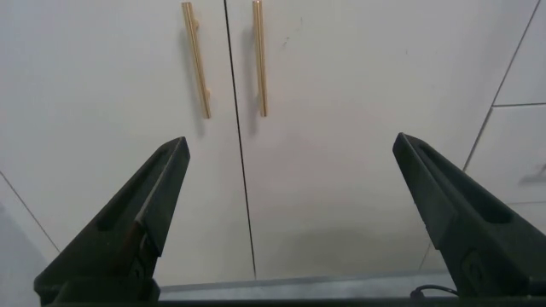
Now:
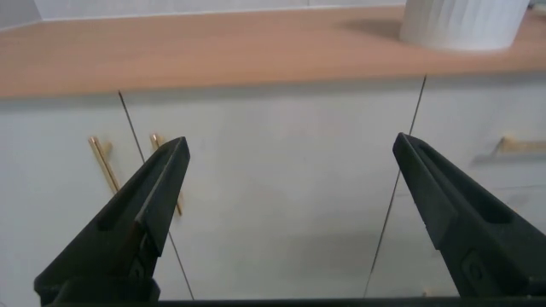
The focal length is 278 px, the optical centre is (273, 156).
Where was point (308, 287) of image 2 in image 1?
[378, 231]
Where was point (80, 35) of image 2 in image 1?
out of view
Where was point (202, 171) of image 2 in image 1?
[304, 59]
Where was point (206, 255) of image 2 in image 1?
[280, 182]
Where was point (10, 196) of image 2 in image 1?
[78, 91]
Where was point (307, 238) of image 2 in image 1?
[394, 161]
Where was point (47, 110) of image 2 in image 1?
out of view
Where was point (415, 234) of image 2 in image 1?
[509, 160]
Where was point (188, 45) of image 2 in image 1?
out of view
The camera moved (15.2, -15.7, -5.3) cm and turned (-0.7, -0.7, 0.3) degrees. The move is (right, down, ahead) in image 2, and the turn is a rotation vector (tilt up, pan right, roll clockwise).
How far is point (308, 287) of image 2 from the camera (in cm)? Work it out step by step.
Same point in image 1: (378, 231)
Lens distortion: small
Corrected for the turn = (378, 231) rotated by (0.7, 0.7, -0.3) degrees = (382, 227)
Shift in x = 382 - 308 = 74 px
Pixels from centre = 382 - 273 = 109 px
Depth = (focal length * move right - pixels from centre * move ahead) / shift = (278 * 15.2 - 109 * (-5.3)) / 74 = (4225.6 - (-577.7)) / 74 = 4803.3 / 74 = 64.9 cm
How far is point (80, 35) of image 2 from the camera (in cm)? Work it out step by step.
Same point in image 1: out of view, so can't triangulate
Depth by eye ≈ 57.1 cm
